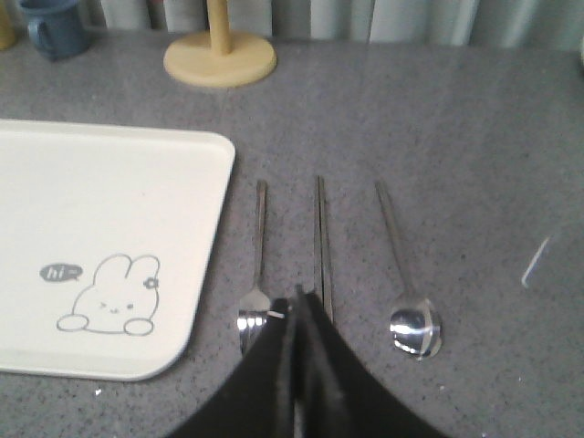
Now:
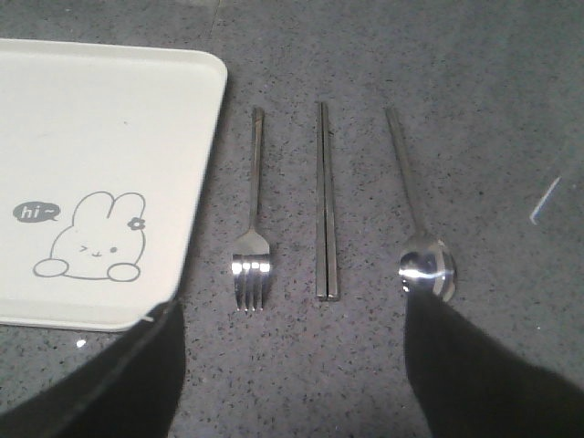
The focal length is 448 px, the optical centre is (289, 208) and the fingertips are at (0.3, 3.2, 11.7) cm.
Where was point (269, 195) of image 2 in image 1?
[271, 257]
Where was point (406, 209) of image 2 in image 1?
[395, 270]
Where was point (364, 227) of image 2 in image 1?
[358, 286]
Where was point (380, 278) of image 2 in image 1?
[373, 333]
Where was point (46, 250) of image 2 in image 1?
[68, 307]
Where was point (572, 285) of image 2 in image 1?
[549, 340]
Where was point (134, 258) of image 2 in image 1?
[148, 314]
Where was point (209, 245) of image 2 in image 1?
[217, 302]
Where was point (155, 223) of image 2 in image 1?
[168, 282]
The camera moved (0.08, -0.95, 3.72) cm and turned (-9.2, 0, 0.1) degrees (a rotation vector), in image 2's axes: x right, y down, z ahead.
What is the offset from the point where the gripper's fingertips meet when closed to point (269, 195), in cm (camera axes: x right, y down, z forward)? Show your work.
In image 1: (271, 257)
Lens distortion: small
With the camera's turn undone = (271, 257) rotated by (9.2, 0, -0.1) degrees = (271, 185)
Disparity in y = 185 - 195 = -10 px
Pixels from centre = 185 - 208 = -23 px
Depth = (focal length · move down - pixels from centre · move ahead) / disparity = (448 · (-0.95) - (-23) · 3.72) / (-10) = (-425.6 - (-85.56)) / (-10) = -340.04 / (-10) = 34.0 cm
Right of the camera = (x - centre x) · depth / focal length = (269 - 289) · 34.0 / 448 = -1.5 cm
Down from the camera = (y - centre y) · depth / focal length = (195 - 208) · 34.0 / 448 = -1.0 cm
Offset = (right, down, depth) - fingertips = (-1.5, -1.0, 34.0) - (0.3, 3.2, 11.7) = (-1.8, -4.2, 22.3) cm
If I closed now, would that point be between the fingertips? no
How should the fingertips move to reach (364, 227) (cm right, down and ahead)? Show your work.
In image 1: (358, 286)
Lens distortion: small
With the camera's turn undone = (358, 286) rotated by (9.2, 0, -0.1) degrees = (357, 213)
Disparity in y = 213 - 227 = -14 px
Pixels from centre = 213 - 208 = 5 px
Depth = (focal length · move down - pixels from centre · move ahead) / disparity = (448 · (-0.95) - 5 · 3.72) / (-14) = (-425.6 - 18.6) / (-14) = -444.2 / (-14) = 31.7 cm
Right of the camera = (x - centre x) · depth / focal length = (364 - 289) · 31.7 / 448 = 5.3 cm
Down from the camera = (y - centre y) · depth / focal length = (227 - 208) · 31.7 / 448 = 1.3 cm
Offset = (right, down, depth) - fingertips = (5.3, 1.3, 31.7) - (0.3, 3.2, 11.7) = (5.0, -1.9, 20.0) cm
If I closed now, would that point be between the fingertips? no
